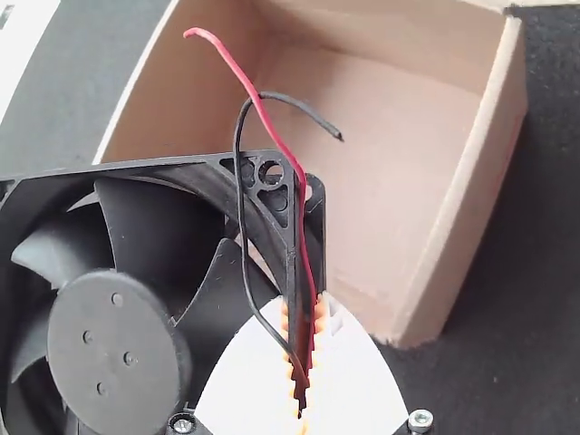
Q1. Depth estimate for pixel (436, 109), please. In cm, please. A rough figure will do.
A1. 25 cm

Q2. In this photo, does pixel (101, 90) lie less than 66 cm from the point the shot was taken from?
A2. yes

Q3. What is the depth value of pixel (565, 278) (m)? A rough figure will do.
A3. 0.21 m

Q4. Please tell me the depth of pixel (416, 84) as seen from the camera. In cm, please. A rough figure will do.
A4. 26 cm

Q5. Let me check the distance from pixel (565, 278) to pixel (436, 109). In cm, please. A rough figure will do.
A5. 11 cm

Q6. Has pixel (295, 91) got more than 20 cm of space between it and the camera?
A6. yes

